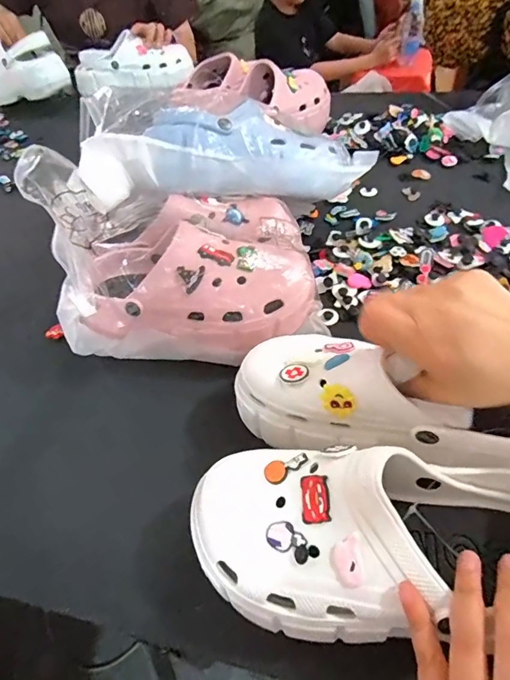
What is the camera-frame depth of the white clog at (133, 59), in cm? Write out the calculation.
Edges: (74, 74), (193, 61)
Physical size parallel to the image plane ≈ 26.8 cm
Size in pixels = √((193 - 74)² + (74 - 61)²) = 120 px
Focal length ≈ 440 px
Depth = focal length · physical size / size in pixels = 440 · 26.8 / 120 = 98.3 cm
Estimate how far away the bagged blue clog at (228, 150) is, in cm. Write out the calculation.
Edges: (80, 146), (375, 163)
Physical size parallel to the image plane ≈ 34.2 cm
Size in pixels = √((375 - 80)² + (163 - 146)²) = 295 px
Depth = focal length · physical size / size in pixels = 440 · 34.2 / 295 = 51.0 cm
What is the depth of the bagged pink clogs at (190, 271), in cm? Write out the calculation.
Edges: (58, 298), (319, 298)
Physical size parallel to the image plane ≈ 27.7 cm
Size in pixels = 319 - 58 = 261 px
Depth = focal length · physical size / size in pixels = 440 · 27.7 / 261 = 46.7 cm
